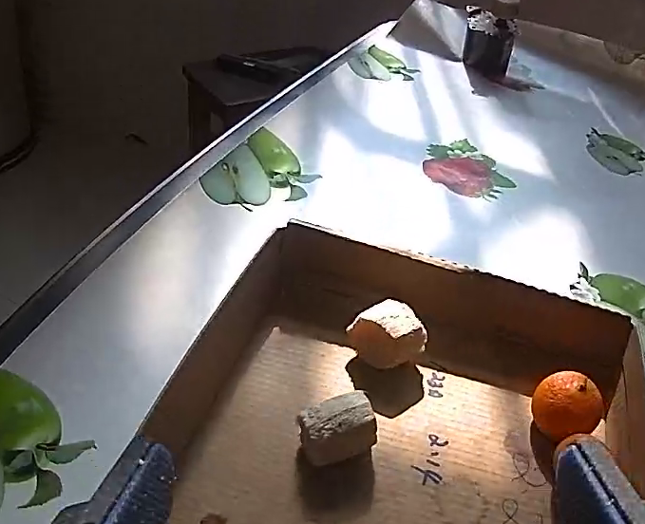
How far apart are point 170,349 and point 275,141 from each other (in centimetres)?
19.2

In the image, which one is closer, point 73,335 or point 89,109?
point 73,335

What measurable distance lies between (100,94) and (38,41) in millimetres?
321

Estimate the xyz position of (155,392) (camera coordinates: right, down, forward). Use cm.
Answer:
(-8.1, 6.2, 26.8)

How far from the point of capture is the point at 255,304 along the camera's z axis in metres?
0.30

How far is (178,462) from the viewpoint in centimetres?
23.7

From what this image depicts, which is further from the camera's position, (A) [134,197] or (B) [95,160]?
(B) [95,160]

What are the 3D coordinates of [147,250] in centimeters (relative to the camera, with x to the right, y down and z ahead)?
(-9.7, -0.7, 31.4)

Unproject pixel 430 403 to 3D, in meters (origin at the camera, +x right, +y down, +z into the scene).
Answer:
(0.052, 0.068, 0.273)

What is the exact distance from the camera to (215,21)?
4.861 ft

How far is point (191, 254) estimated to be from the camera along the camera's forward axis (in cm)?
32.8

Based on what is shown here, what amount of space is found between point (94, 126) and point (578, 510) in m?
2.04

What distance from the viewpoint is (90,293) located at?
0.28m

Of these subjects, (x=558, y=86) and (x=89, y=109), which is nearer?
(x=558, y=86)

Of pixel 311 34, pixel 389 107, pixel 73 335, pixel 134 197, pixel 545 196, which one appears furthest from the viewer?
pixel 134 197

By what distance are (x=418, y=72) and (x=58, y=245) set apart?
1.20 meters

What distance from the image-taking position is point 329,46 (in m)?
1.40

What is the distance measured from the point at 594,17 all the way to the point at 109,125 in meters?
1.51

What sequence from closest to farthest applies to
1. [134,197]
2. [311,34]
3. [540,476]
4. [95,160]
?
[540,476], [311,34], [134,197], [95,160]

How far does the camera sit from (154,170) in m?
1.77

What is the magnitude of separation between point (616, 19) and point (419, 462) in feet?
3.95

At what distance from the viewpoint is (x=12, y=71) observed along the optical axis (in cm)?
164.8

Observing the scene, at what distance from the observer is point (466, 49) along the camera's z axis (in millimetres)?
636
